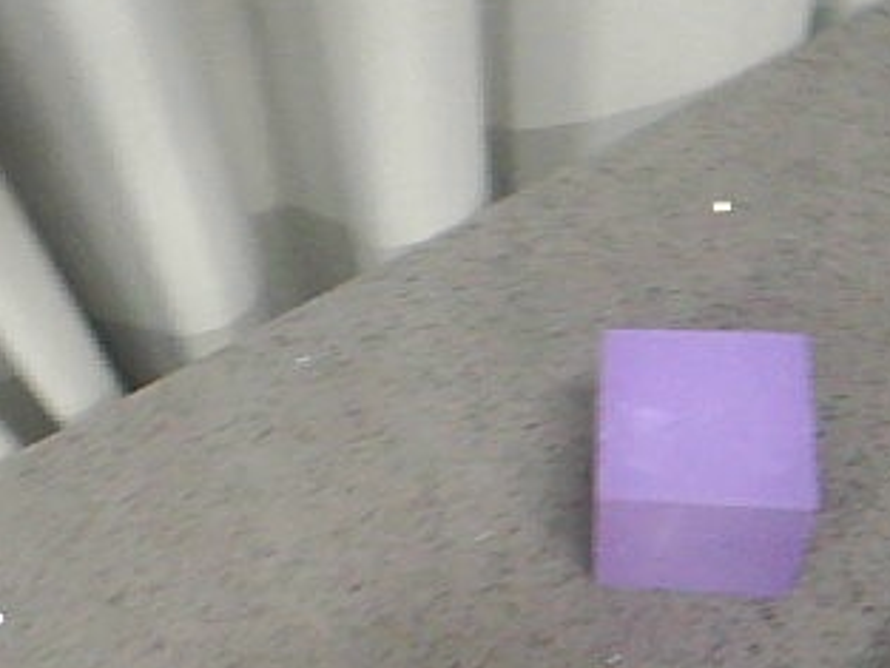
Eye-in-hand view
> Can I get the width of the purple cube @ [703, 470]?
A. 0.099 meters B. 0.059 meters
B.
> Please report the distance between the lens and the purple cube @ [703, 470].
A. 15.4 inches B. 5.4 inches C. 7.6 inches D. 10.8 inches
A.
